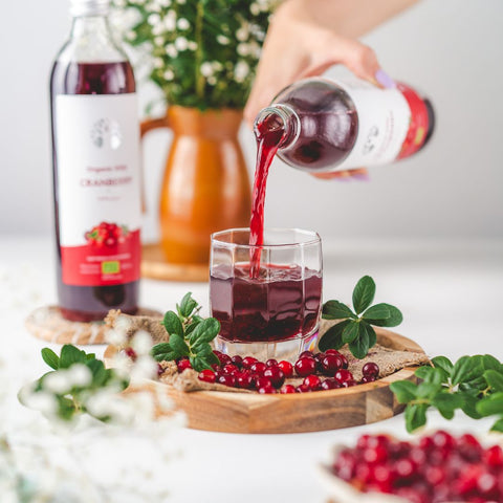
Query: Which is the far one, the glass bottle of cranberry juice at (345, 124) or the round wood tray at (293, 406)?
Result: glass bottle of cranberry juice
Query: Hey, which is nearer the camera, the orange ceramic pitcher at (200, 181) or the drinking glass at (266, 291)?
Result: drinking glass
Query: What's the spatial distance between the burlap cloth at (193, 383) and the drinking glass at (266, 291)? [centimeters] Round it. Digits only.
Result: 11
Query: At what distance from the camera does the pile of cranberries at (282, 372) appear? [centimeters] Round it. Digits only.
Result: 98
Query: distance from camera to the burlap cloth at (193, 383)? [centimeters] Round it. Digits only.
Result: 93
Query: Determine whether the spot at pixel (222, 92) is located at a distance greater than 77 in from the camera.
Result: no
